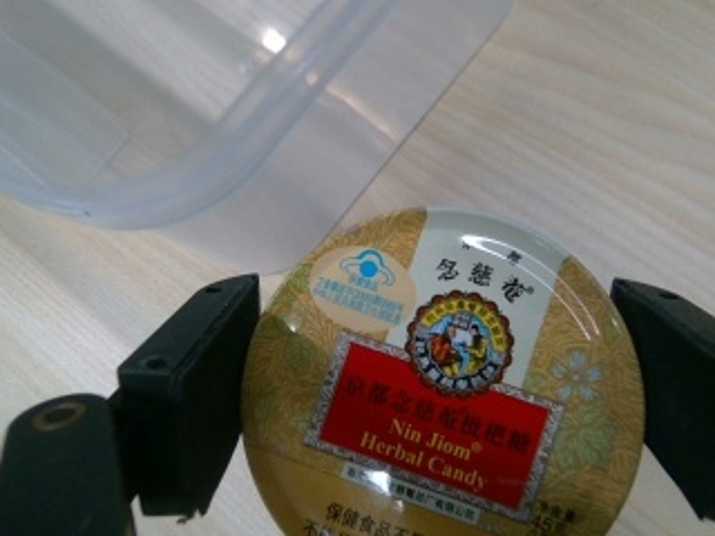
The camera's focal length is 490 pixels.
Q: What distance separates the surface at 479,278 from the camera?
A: 2.8 in
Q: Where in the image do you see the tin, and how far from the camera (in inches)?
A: 443,380, 2.8 in
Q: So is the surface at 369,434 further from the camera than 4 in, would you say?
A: nope
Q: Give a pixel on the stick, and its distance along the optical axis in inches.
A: no stick visible
